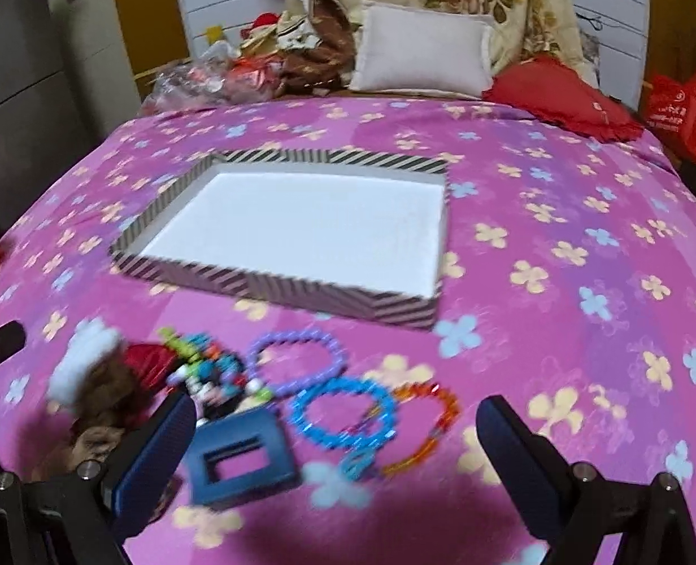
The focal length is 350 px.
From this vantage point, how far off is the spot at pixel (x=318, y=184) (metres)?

That's 0.415 meters.

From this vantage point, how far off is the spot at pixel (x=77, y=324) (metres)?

That's 0.281 meters.

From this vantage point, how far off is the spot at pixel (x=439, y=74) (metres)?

That's 0.807 meters.

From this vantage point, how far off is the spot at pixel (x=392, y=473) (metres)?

That's 0.180 meters.

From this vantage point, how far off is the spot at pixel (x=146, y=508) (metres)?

That's 0.063 meters.

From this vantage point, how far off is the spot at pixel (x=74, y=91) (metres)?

That's 1.169 meters.

